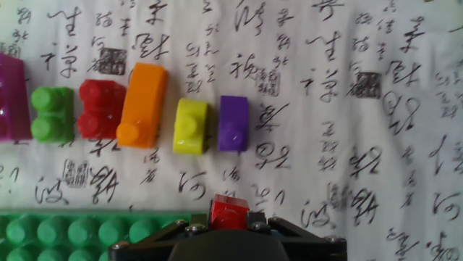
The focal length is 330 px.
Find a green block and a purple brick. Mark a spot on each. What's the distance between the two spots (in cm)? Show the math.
Green block: pixel (52, 100), depth ≈ 34.4 cm
Purple brick: pixel (234, 123), depth ≈ 34.4 cm
Difference in the image plane ≈ 19.2 cm
Depth difference = 34.4 − 34.4 = 0.0 cm
Straight-line distance = √(difference in the image plane² + depth difference²) = √(19.2² + 0.0²) = 19.2 cm
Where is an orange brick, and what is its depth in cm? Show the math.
Position in the image: (139, 126)
Opposite edges: (124, 102), (160, 109)
Span in pixels = √((160 − 124)² + (109 − 102)²) = 37 px
True span ≈ 3.9 cm
Depth = focal length × true span / span in pixels = 330 × 3.9 / 37 = 34.8 cm
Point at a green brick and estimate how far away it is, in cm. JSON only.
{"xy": [69, 235], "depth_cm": 33.8}
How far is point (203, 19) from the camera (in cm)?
38.5
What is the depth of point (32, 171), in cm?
37.4
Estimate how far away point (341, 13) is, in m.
0.389
